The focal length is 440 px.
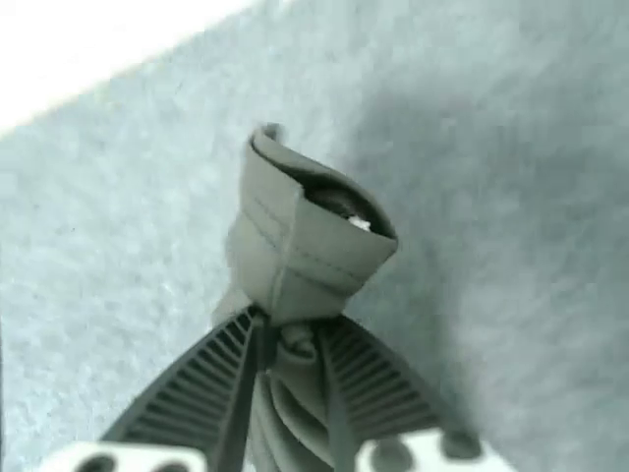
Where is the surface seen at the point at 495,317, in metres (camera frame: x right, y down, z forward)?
(0.093, 0.041, 0.226)

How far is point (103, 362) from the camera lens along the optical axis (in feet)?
1.074

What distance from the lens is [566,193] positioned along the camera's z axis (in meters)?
0.220

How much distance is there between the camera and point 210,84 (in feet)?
1.063

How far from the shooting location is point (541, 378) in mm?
214

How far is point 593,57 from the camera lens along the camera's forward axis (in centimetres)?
22.3

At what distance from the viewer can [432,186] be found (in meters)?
0.247

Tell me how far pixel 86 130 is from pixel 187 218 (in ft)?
0.450

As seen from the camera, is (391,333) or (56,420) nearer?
(391,333)

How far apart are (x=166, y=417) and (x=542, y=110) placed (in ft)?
0.749

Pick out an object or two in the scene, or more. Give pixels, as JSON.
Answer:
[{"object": "dark grey shirt", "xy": [300, 230]}]

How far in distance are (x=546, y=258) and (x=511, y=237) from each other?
0.019 metres

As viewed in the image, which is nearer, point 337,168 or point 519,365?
point 519,365

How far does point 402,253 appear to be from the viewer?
0.818 ft

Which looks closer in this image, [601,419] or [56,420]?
[601,419]

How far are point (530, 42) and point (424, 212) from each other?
105 millimetres

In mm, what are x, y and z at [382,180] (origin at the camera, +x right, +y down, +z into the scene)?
(41, -33, 260)

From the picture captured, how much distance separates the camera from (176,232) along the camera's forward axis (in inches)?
12.51
